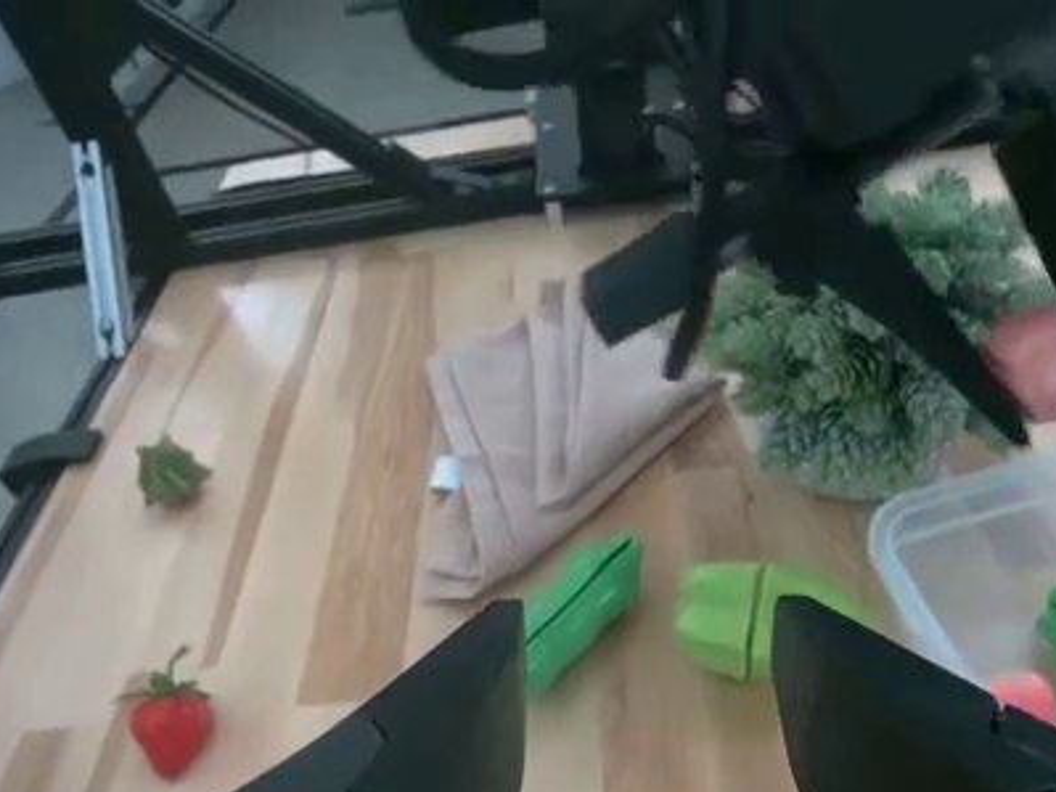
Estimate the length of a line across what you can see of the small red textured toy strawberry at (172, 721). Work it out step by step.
True span: about 4.1 cm
Edge pixels: (152, 675), (191, 764)
Span in the image = sqrt((191 - 152)^2 + (764 - 675)^2) = 97 px
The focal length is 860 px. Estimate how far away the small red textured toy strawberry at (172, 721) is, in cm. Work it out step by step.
Distance from the camera = focal length * true span / span in the image = 860 * 4.1 / 97 = 36.4 cm
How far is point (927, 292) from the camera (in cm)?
21.4
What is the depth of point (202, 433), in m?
0.525
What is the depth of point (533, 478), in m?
0.426
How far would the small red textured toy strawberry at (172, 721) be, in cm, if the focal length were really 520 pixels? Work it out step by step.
Distance from the camera = focal length * true span / span in the image = 520 * 4.1 / 97 = 22.0 cm
